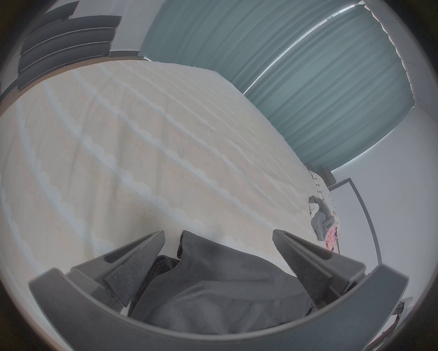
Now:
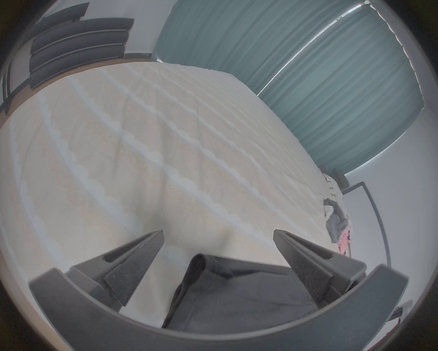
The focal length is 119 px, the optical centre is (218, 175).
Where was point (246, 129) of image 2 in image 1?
[222, 126]
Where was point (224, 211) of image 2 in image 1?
[183, 217]
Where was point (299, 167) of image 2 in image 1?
[282, 165]
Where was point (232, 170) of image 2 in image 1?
[198, 171]
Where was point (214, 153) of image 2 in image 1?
[178, 153]
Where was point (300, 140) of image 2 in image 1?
[286, 138]
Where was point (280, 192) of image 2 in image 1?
[257, 192]
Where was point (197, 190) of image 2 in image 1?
[152, 195]
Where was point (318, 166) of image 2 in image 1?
[304, 163]
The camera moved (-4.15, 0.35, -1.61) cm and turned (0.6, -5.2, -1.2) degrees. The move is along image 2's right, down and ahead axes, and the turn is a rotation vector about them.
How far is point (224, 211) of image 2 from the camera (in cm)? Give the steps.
In image 1: (183, 217)
Lens distortion: small
With the camera's turn undone = (183, 217) rotated by (-0.6, 5.2, 1.2) degrees = (193, 217)
Shift in x = 193 − 224 = -31 px
Pixels from centre = 193 − 218 = -25 px
Depth = (focal length × move right − pixels from centre × move ahead) ÷ shift = (119 × (-4.15) − (-25) × (-1.61)) ÷ (-31) = (-493.85 − 40.25) ÷ (-31) = -534.1 ÷ (-31) = 17.2 cm
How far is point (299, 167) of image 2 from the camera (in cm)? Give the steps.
In image 1: (282, 165)
Lens distortion: too large to triangulate
Depth ≈ 51.7 cm
